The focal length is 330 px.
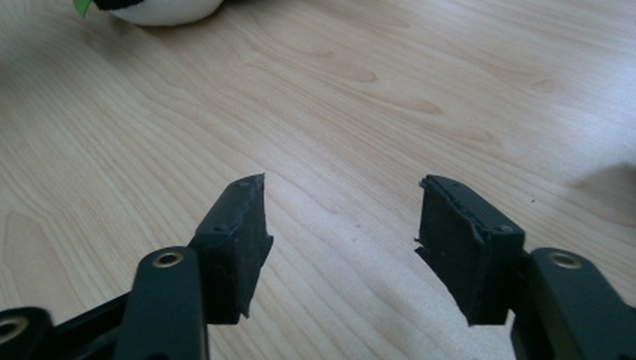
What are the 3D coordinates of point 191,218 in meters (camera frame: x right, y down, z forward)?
(-0.070, 0.021, 0.180)

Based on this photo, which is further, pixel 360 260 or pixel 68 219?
pixel 68 219

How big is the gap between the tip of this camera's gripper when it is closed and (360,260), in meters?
0.057

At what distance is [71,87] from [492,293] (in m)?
0.311

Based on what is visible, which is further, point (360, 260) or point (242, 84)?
point (242, 84)

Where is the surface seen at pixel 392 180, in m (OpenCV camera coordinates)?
(0.041, 0.001, 0.180)

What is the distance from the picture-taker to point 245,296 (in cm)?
7.6

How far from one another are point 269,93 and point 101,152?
0.386 feet

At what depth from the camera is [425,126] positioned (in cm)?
19.7

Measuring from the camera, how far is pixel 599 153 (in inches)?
6.89

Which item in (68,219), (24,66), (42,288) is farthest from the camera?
(24,66)

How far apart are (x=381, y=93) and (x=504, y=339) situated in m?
0.152

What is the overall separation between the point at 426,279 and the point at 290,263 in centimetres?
6.5

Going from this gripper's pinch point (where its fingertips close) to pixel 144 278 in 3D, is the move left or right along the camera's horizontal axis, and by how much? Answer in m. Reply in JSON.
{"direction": "left", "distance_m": 0.042}

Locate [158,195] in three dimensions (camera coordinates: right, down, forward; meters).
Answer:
(-0.093, 0.009, 0.190)

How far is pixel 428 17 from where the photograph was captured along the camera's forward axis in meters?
0.256

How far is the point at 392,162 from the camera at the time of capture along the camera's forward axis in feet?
0.609

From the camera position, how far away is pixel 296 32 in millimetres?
262

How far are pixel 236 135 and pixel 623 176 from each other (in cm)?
21.5

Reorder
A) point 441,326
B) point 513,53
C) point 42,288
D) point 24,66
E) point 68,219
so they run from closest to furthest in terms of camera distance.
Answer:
point 441,326 → point 42,288 → point 68,219 → point 513,53 → point 24,66

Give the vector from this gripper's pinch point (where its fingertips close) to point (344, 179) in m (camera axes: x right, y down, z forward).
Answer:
(0.006, -0.007, 0.071)

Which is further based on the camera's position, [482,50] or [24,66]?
[24,66]

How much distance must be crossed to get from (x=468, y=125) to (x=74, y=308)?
0.766 ft

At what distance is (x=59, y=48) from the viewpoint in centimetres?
28.6

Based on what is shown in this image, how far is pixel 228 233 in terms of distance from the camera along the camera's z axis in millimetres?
70

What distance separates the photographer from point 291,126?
0.683 feet

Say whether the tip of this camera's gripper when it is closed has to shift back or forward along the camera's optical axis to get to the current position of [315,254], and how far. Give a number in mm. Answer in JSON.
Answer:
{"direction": "forward", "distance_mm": 49}
